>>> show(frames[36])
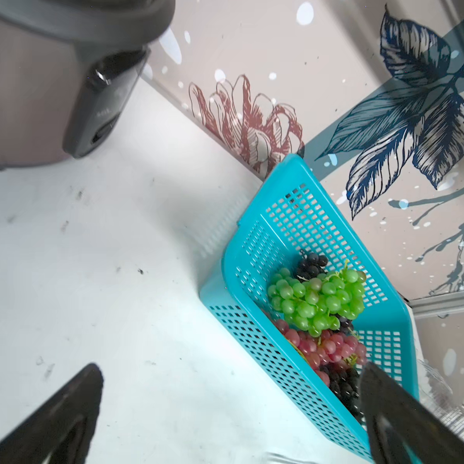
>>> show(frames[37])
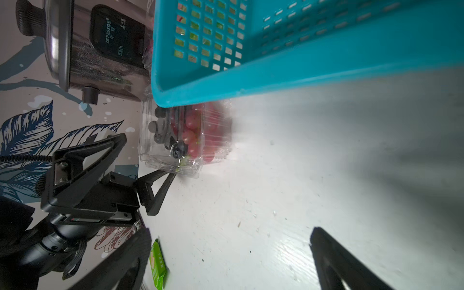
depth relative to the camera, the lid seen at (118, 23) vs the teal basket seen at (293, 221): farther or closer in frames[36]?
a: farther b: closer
b
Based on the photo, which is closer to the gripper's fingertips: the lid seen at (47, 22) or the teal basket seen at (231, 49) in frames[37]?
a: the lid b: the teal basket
b
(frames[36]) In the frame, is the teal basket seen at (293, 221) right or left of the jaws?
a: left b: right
b
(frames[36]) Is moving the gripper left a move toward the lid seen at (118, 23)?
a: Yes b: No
a
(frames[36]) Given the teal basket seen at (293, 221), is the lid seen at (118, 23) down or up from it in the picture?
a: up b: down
a
